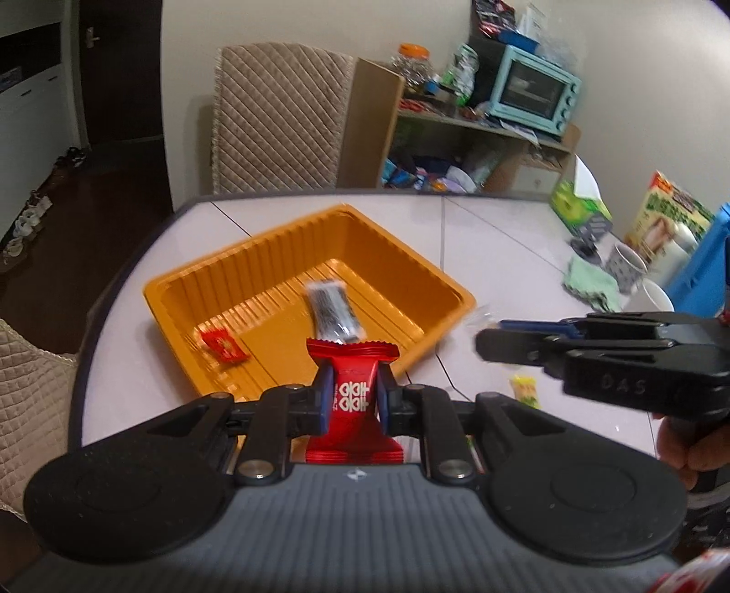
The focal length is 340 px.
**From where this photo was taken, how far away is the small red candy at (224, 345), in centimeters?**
It's 30.5 cm away.

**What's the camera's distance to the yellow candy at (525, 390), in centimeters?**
Depth: 33.8 cm.

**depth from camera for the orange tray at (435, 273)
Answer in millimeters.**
It's roughly 365 mm from the lens.

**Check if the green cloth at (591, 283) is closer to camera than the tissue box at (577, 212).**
Yes.

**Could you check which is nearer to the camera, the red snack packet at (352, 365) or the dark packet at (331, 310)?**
the red snack packet

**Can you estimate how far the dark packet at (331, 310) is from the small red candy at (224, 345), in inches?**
About 4.6 in.

